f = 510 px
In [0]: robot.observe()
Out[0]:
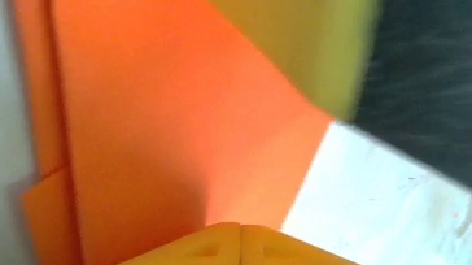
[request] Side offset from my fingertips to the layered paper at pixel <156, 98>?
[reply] 0.6 inches left
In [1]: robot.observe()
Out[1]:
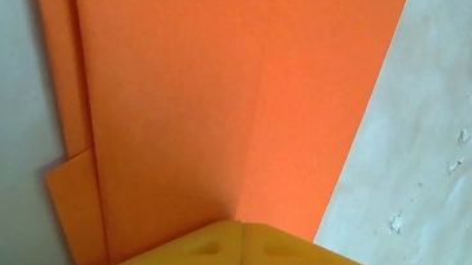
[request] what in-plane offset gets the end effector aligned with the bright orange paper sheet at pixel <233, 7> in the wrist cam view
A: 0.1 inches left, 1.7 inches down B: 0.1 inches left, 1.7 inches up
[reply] B
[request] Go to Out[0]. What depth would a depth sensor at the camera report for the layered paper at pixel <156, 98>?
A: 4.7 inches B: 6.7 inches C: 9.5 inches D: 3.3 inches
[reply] D
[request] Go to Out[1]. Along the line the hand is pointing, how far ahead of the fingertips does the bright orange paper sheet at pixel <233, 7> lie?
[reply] 0.5 inches
